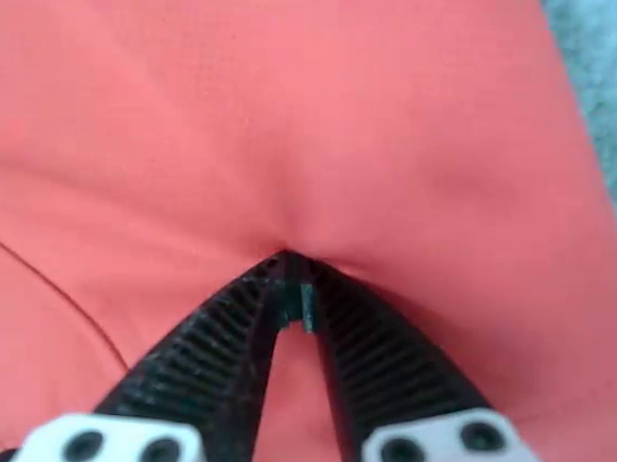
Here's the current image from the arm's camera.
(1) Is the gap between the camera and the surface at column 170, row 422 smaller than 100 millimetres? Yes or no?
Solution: Yes
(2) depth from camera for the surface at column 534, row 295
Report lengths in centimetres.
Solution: 11.2 centimetres
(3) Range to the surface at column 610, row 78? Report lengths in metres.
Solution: 0.083 metres
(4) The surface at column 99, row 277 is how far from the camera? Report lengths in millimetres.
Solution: 154 millimetres
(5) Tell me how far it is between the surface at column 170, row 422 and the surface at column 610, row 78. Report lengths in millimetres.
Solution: 94 millimetres
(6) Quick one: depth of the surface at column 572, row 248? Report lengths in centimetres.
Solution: 10.3 centimetres
